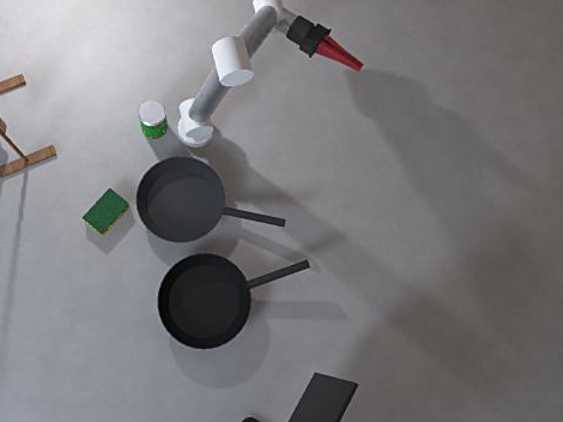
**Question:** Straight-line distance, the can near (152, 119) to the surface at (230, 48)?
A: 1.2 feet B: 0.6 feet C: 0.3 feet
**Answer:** A: 1.2 feet

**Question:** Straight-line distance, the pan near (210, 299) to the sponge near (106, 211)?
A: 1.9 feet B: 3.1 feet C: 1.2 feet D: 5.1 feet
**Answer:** C: 1.2 feet

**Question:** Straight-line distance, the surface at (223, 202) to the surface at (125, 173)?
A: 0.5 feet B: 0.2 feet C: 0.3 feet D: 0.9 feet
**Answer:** D: 0.9 feet

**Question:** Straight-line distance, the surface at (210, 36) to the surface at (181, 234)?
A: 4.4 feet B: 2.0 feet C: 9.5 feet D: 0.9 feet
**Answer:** B: 2.0 feet

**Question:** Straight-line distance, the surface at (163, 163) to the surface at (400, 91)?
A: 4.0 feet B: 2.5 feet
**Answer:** B: 2.5 feet

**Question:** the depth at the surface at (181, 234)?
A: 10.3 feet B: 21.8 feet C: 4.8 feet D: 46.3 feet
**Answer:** C: 4.8 feet

